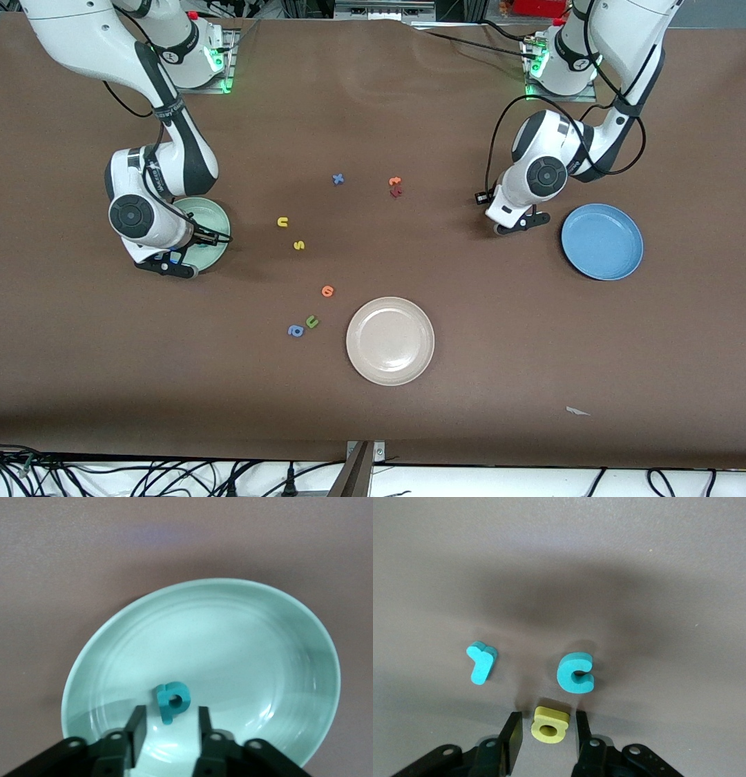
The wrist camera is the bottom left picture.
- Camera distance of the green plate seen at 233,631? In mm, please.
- Approximately 162 mm.
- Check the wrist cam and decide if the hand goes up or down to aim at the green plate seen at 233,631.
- Needs to go up.
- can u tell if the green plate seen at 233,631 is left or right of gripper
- Right, that's it.
